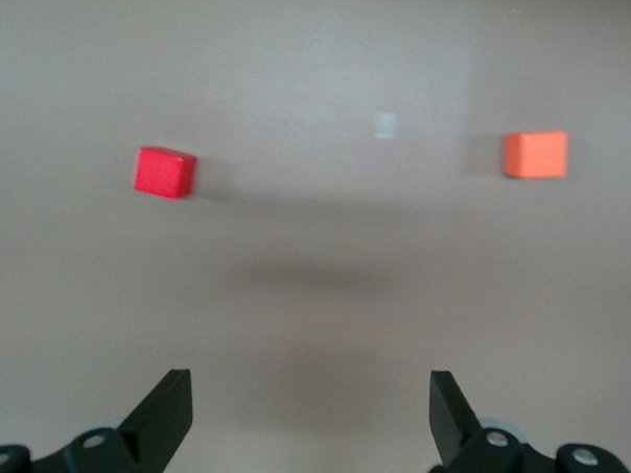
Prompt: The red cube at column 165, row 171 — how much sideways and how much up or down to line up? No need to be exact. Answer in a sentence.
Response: Lining the jaws up with the red cube at column 165, row 171 requires a translation of 18 cm left and 10 cm up.

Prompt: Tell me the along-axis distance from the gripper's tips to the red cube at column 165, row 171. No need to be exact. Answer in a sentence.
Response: Only counting the approach direction, the red cube at column 165, row 171 is forward of the fingertip plane by 30 cm.

